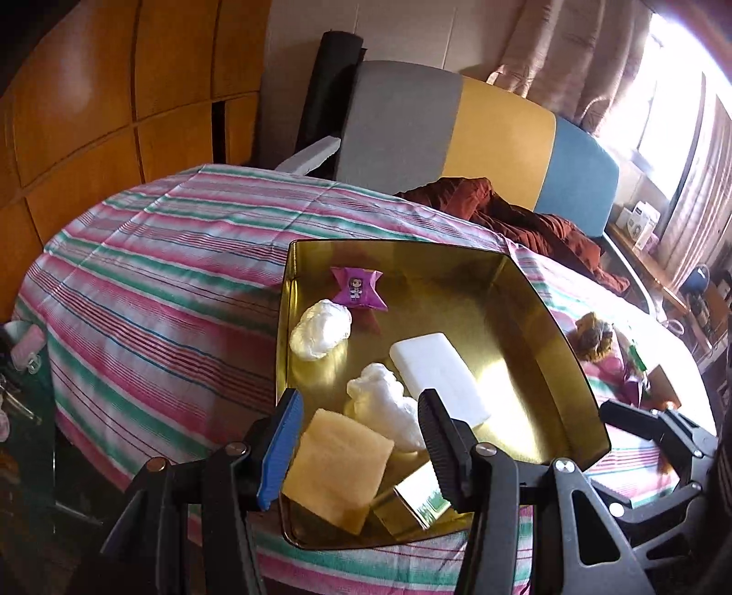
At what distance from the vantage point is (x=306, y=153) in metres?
0.70

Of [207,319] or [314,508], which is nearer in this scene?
[314,508]

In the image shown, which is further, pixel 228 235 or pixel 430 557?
pixel 228 235

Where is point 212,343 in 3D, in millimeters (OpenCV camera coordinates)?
(-141, 23, 244)

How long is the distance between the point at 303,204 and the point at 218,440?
0.39 m

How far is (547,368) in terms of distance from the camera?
10.19 inches

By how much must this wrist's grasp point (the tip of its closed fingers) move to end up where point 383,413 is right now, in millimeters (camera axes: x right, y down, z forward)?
(16, 29, 52)

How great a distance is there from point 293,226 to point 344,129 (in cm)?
70.7

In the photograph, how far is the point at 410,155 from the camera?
2.798 ft

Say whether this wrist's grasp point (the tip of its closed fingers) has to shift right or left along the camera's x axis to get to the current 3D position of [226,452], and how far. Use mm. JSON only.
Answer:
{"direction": "left", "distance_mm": 41}

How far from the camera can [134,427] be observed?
0.17 metres

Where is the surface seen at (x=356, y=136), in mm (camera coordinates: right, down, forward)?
(-13, -655, 849)

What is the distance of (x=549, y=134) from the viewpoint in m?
0.67

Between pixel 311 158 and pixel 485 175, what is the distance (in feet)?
1.96

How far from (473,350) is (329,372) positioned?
15.2cm

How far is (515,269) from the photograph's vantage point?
1.014 ft

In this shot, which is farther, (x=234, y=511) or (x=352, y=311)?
(x=352, y=311)

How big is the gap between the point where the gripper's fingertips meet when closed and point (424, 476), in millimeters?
67

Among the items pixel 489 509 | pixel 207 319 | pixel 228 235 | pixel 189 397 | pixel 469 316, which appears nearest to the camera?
pixel 489 509

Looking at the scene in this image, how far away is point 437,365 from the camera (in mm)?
235

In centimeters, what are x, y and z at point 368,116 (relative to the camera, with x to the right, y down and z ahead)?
(3.3, -71.6, 79.9)

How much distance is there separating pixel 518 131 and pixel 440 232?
718 millimetres

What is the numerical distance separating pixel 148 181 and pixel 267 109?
2.439 ft

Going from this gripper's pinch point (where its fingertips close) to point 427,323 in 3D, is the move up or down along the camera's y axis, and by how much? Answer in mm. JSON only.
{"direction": "up", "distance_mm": 31}

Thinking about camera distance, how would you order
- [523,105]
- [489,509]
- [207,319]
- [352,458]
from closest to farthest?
[489,509] < [352,458] < [207,319] < [523,105]

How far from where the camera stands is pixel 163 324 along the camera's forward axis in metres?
0.25

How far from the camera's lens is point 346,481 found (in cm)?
14.8
